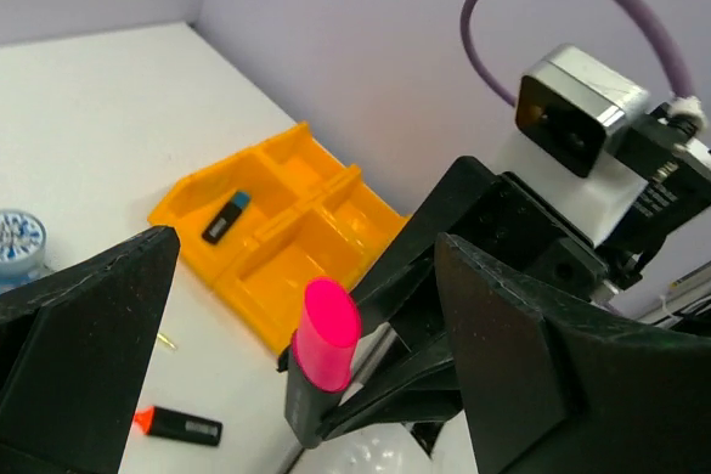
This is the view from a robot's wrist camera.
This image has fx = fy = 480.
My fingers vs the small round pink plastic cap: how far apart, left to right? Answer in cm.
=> right: 0.8
